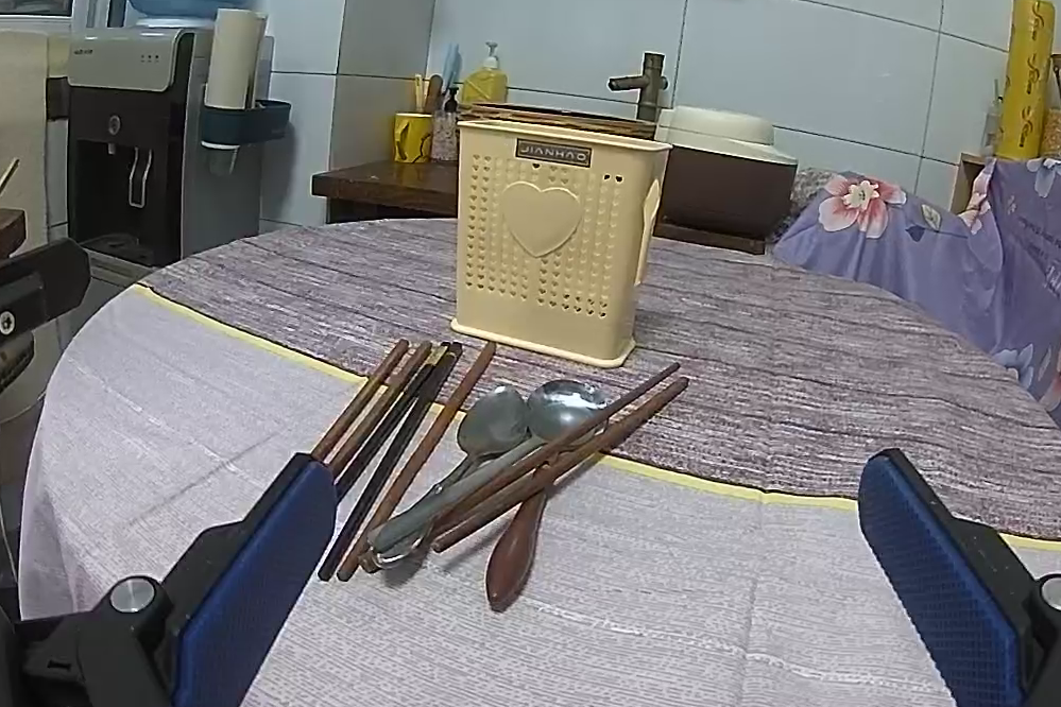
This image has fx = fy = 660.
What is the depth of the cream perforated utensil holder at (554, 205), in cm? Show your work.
Actual size ≈ 13.5 cm
Edges: (459, 228), (646, 256)
Size in the image = √((646 − 459)² + (256 − 228)²) = 189 px
Depth = focal length × actual size / size in the image = 660 × 13.5 / 189 = 47.1 cm
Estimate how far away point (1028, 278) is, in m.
0.938
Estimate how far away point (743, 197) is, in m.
0.977
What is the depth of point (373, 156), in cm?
131.1
